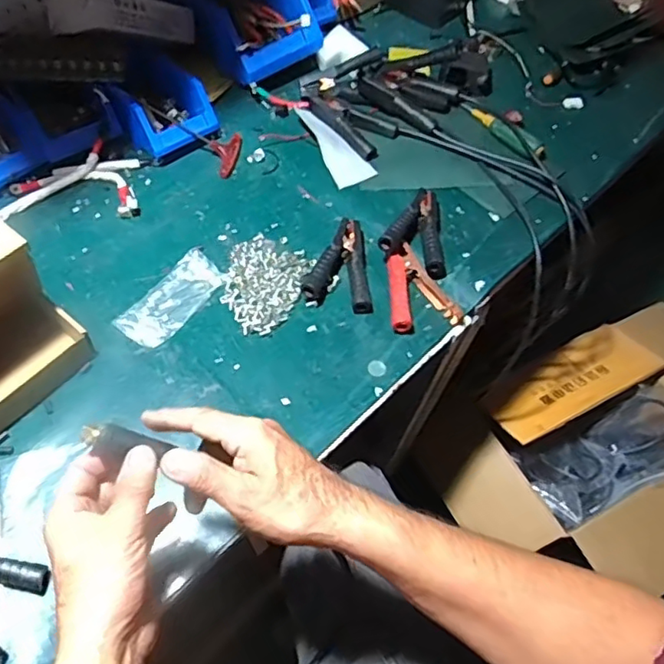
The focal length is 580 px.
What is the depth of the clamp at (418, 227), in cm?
77.5
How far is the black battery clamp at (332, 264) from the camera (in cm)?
73.5
